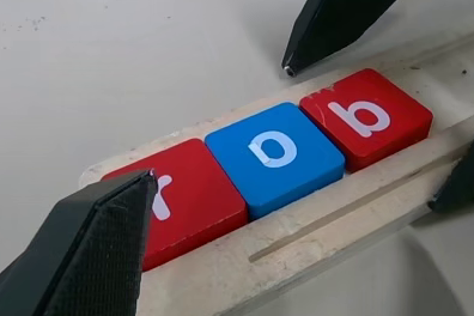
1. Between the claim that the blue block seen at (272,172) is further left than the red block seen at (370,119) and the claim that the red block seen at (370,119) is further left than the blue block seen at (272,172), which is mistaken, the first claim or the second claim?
the second claim
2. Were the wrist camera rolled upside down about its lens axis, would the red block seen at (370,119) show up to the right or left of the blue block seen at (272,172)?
left
